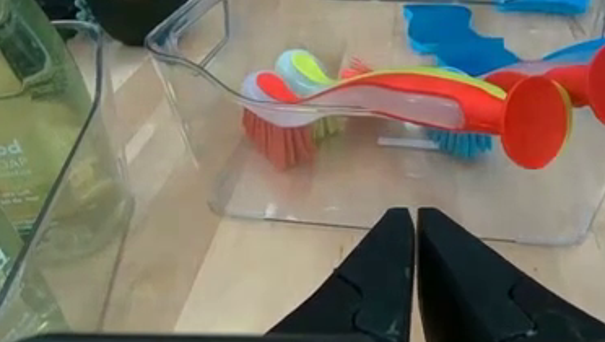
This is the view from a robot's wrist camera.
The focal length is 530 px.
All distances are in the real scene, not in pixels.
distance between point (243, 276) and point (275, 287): 0.02 m
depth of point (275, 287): 0.27 m
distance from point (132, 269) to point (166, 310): 0.04 m
